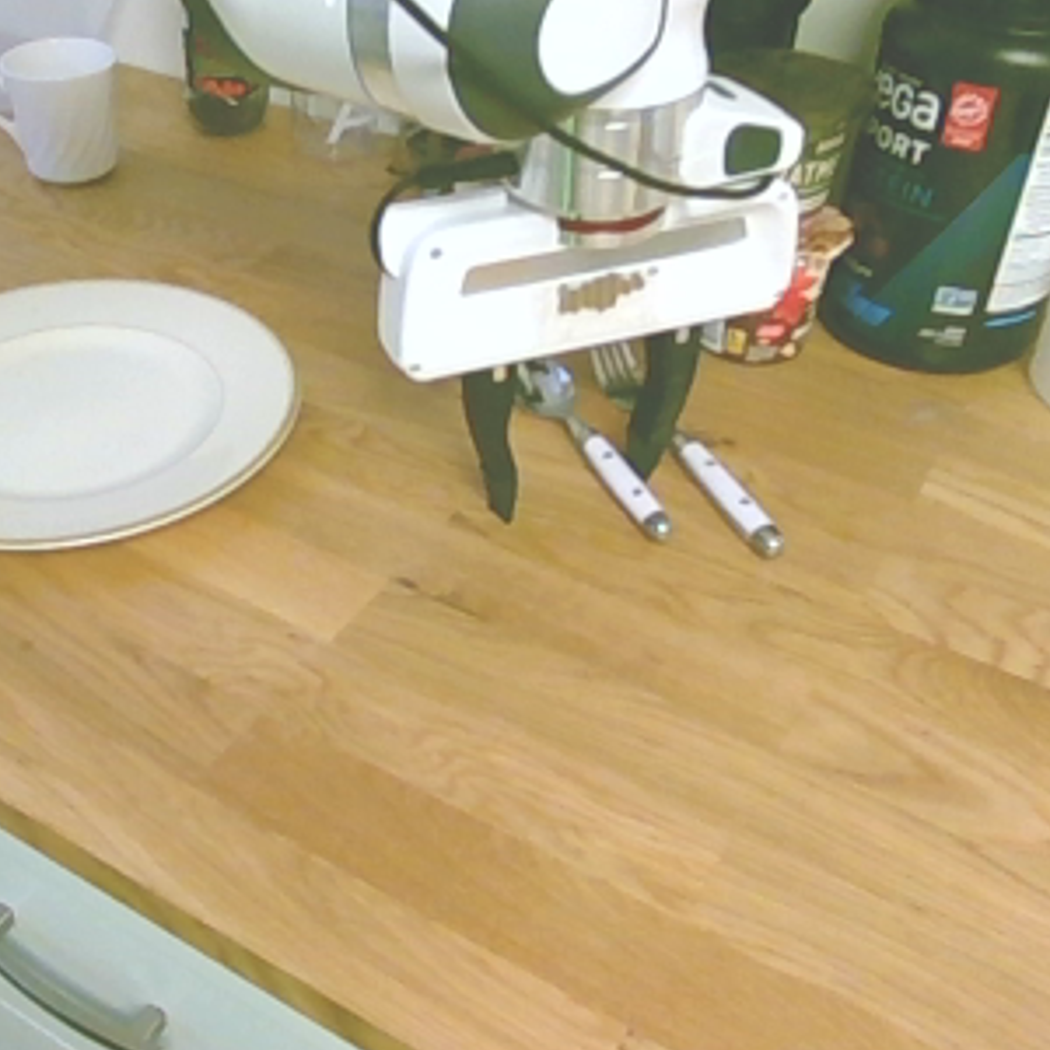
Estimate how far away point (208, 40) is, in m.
0.539
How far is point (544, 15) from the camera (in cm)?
44.9
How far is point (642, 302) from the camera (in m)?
0.627
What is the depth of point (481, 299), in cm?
60.0
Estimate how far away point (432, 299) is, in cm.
59.2
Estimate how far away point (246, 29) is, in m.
0.517
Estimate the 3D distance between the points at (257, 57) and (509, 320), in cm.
16.2
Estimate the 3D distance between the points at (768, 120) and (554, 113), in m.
0.151
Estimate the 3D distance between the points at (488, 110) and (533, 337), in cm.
16.8
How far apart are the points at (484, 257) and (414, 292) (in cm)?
3.4
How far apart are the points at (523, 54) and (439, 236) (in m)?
0.131
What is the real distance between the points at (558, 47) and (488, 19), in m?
0.029
